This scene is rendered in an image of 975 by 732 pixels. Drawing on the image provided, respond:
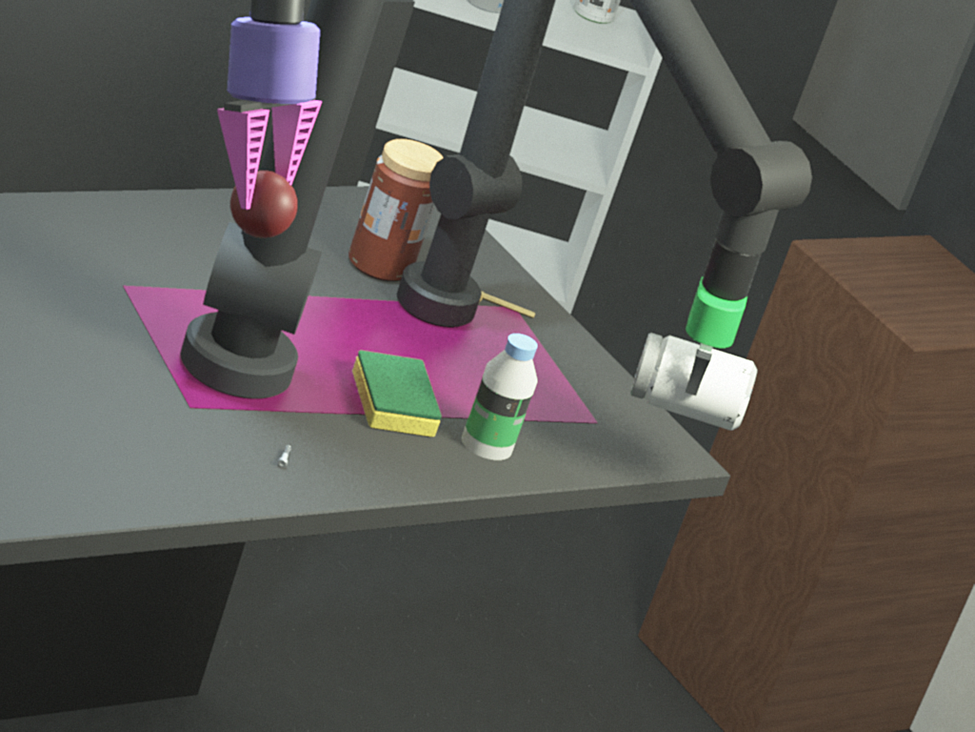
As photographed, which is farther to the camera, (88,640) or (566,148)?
(566,148)

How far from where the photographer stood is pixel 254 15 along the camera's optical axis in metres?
2.67

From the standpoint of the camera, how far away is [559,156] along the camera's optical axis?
198.04 inches

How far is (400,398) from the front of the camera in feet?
10.59

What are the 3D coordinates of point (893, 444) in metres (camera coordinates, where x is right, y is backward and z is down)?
(0.547, -4.310, 0.106)

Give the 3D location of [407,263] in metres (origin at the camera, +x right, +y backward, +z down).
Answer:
(-0.088, -3.488, -0.112)

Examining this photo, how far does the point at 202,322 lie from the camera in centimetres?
322.2

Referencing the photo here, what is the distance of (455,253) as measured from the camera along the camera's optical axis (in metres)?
3.41

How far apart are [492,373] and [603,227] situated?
8.916ft

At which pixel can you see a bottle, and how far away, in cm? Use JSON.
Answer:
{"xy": [502, 400], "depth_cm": 320.0}

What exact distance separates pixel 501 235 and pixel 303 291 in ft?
6.87

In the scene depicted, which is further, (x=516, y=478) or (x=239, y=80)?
(x=516, y=478)

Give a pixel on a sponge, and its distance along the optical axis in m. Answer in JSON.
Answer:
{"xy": [396, 394], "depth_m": 3.233}

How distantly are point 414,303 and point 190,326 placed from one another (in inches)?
12.34

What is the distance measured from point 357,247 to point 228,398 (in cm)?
36.7

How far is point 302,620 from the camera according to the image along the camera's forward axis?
450.4 cm

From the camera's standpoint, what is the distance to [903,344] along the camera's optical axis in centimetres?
423.7

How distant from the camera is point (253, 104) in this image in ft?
8.70

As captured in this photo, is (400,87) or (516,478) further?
(400,87)
